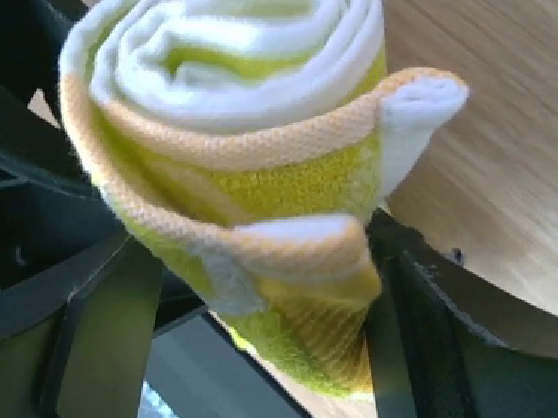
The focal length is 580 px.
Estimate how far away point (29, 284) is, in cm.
9.2
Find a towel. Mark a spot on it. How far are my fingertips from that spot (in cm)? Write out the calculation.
Where the fingertips would meet: pixel (256, 215), depth ≈ 14.9 cm
Towel: pixel (240, 122), depth ≈ 9.7 cm
Forward = object depth − fingertip depth = 9.7 − 14.9 = -5.2 cm
Right of the fingertips ≈ -0.2 cm
Down from the fingertips ≈ -2.2 cm
Distance = √(forward² + right² + down²) = √((-5.2)² + (-0.2)² + (-2.2)²) = 5.6 cm
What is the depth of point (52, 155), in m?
0.135
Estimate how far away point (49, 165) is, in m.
0.132
